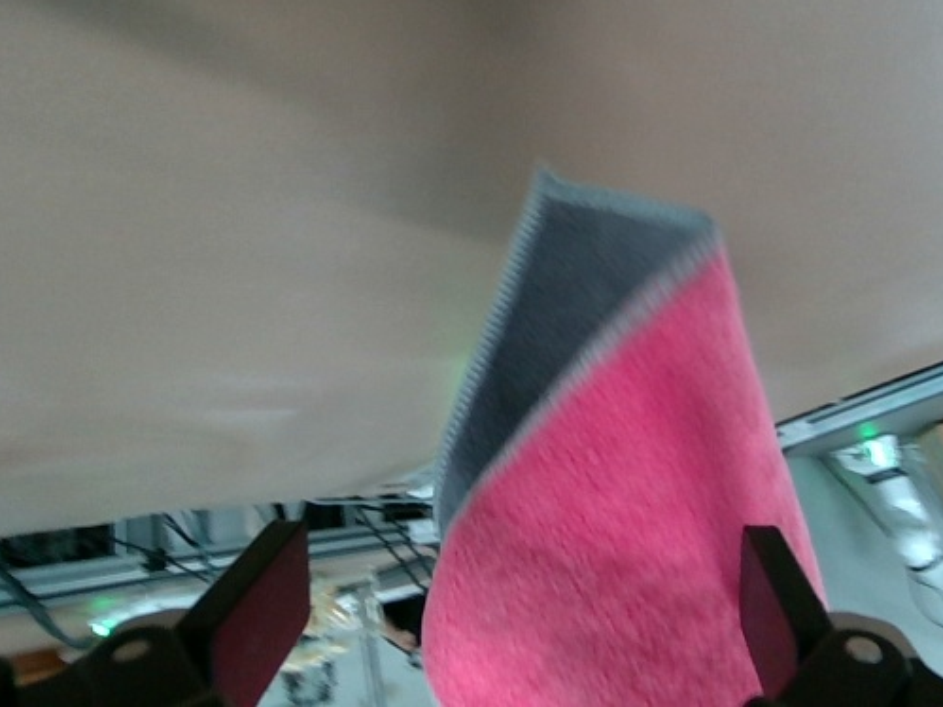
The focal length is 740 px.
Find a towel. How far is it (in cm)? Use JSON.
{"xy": [617, 556], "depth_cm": 18.0}
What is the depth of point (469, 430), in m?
0.20
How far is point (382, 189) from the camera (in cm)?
33.8
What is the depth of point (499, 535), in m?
0.18
